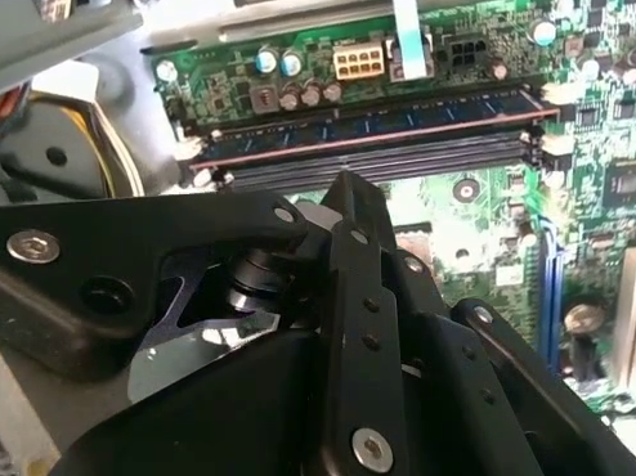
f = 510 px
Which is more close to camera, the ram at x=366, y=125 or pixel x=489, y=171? Should be the ram at x=366, y=125.
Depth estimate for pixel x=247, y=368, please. Depth: 3.0 inches.
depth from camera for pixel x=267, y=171 It's 8.8 inches away.
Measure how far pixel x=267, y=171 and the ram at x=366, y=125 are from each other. Somewhere around 2.2 inches.
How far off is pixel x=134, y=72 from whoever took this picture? Approximately 8.6 inches.
